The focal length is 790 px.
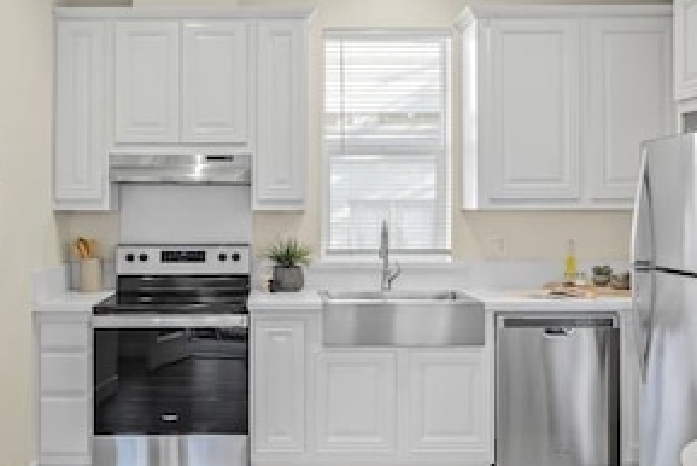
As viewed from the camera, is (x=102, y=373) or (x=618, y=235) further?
(x=618, y=235)

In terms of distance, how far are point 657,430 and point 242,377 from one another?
1.83m

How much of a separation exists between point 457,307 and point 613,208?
115 cm

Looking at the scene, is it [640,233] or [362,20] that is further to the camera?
[362,20]

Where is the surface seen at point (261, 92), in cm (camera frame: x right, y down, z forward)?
(-47, -75, 417)

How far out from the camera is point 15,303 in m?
3.47

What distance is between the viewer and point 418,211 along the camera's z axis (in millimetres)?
4727

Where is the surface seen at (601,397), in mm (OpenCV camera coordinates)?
(1207, 790, 4067)

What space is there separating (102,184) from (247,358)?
1220 millimetres

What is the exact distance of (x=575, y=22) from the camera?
14.5ft

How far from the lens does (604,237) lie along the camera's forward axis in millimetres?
4764

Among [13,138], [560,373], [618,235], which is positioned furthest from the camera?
[618,235]

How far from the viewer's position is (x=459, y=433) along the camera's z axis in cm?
403

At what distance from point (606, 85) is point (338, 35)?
4.89ft

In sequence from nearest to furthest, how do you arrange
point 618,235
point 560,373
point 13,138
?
point 13,138
point 560,373
point 618,235

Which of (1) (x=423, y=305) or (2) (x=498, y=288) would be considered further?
(2) (x=498, y=288)

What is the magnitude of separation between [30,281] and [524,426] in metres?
2.51

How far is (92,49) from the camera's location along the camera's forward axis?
4.08 m

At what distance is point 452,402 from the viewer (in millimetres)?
4021

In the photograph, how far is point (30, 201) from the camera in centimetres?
370

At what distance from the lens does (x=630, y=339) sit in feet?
13.4

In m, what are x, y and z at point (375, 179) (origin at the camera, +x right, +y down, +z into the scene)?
(0.14, -0.32, 4.70)

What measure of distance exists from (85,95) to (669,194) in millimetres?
2843
